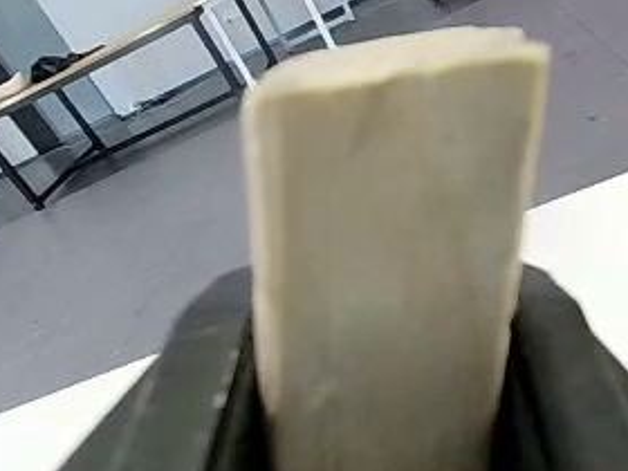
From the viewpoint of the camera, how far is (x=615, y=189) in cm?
38.8

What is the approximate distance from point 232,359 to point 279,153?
0.86 inches

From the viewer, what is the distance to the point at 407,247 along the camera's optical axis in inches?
2.40

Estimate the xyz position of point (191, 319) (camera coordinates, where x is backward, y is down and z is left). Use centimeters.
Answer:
(-7.5, 0.9, 1.3)

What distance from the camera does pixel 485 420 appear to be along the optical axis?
0.219ft

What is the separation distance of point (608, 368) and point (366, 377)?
23 millimetres

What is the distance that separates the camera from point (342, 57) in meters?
0.060

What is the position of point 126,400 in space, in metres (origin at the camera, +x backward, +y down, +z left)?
(-0.067, 0.015, 0.017)

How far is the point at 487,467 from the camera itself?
0.227 feet

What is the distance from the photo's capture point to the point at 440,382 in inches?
2.58

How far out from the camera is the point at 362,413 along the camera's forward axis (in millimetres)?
67

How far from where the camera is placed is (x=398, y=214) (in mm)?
60

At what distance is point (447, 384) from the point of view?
0.065 meters

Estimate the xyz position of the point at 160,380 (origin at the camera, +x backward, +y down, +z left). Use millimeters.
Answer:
(-68, 14, 14)
